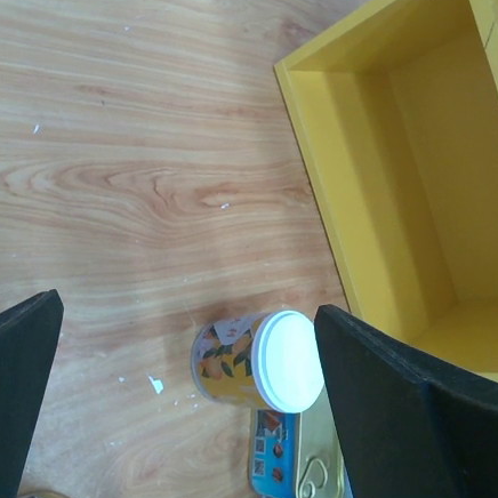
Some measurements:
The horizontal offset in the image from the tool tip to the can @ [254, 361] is 4cm to the right.
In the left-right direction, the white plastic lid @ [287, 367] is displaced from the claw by 6cm to the right.
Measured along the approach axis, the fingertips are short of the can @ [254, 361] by 5cm.
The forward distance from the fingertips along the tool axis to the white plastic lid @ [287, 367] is 5cm.
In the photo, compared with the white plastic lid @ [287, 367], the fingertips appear higher.
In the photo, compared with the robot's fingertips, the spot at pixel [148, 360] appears lower.
